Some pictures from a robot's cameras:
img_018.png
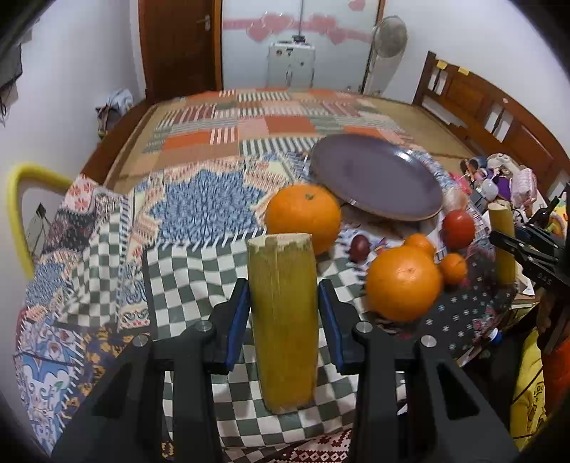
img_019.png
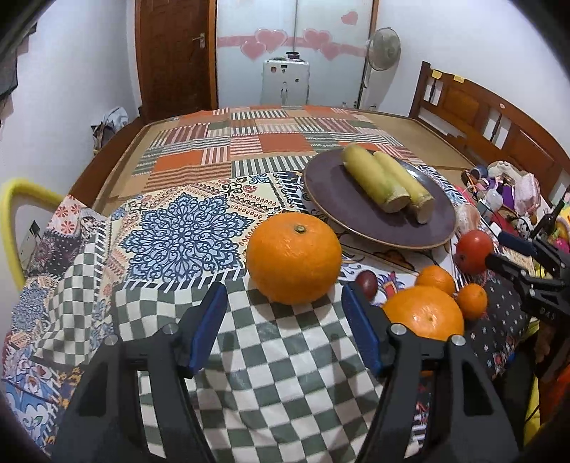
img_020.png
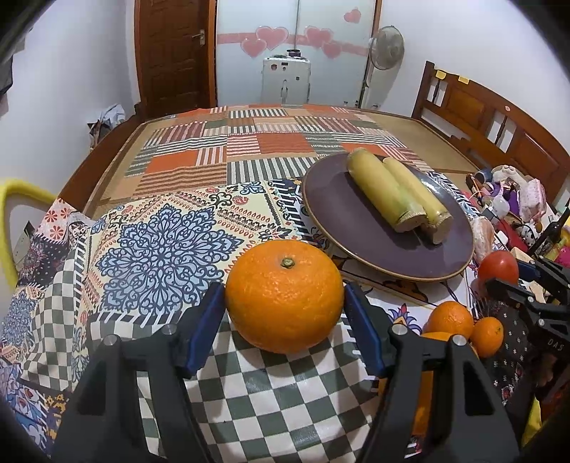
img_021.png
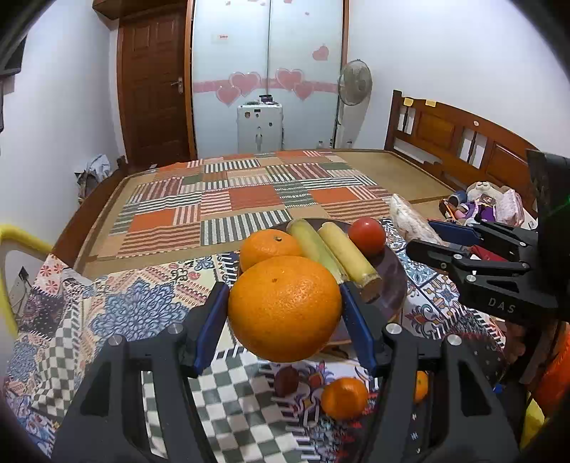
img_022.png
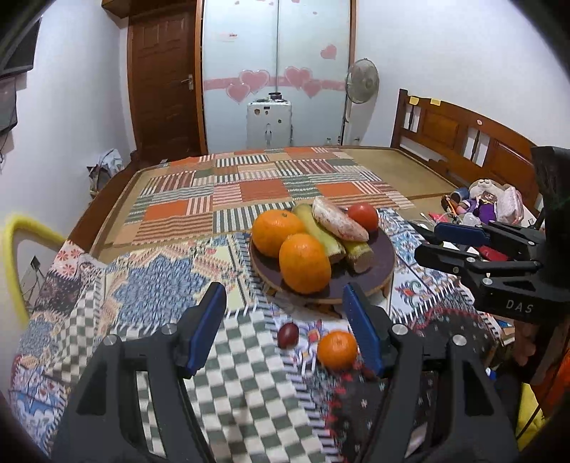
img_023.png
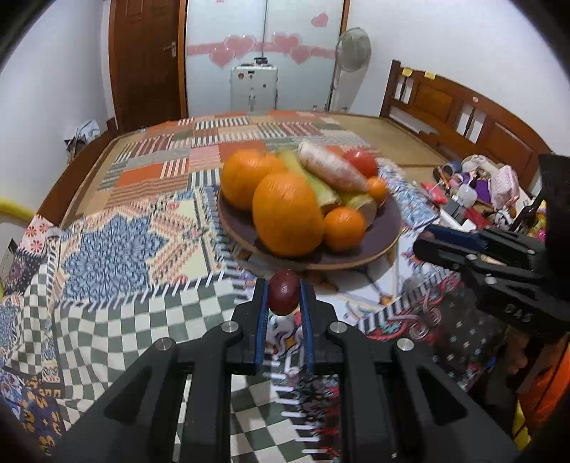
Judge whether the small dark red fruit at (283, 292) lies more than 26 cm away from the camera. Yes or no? No
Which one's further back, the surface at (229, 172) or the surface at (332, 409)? The surface at (229, 172)
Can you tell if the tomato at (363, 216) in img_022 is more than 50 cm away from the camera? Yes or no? No
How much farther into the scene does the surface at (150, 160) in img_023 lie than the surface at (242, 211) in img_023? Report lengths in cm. 48.2 cm
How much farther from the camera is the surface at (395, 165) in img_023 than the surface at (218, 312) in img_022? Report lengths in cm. 71.2 cm
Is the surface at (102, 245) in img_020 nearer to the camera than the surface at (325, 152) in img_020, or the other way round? The surface at (102, 245) in img_020
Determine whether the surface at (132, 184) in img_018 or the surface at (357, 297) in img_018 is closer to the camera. The surface at (357, 297) in img_018
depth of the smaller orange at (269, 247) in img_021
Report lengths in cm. 21.0 cm
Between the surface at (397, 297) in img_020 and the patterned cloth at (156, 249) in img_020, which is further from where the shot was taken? The patterned cloth at (156, 249) in img_020
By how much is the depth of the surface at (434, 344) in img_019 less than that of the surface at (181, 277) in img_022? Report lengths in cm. 20.1 cm
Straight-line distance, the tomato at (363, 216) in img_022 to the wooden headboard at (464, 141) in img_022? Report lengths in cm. 129.6 cm
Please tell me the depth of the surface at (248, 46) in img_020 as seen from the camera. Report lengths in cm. 136.8 cm
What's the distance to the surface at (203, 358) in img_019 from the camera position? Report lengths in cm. 7.1 cm
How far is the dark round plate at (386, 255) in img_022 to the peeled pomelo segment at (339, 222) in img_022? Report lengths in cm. 8.6 cm
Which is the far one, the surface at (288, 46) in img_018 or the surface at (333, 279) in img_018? The surface at (288, 46) in img_018
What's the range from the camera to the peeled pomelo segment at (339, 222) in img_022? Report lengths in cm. 25.2 cm
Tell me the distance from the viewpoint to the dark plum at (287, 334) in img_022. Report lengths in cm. 19.1 cm
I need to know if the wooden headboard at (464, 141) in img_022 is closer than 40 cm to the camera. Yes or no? No
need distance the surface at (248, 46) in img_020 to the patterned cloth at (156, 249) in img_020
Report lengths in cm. 199.9 cm
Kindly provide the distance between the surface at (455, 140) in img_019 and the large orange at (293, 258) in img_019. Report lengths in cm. 158.1 cm
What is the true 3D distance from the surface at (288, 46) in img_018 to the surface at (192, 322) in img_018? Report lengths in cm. 180.3 cm
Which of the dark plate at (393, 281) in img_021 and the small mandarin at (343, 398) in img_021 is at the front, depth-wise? The small mandarin
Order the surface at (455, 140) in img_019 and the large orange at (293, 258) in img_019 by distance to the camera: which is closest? The large orange at (293, 258) in img_019
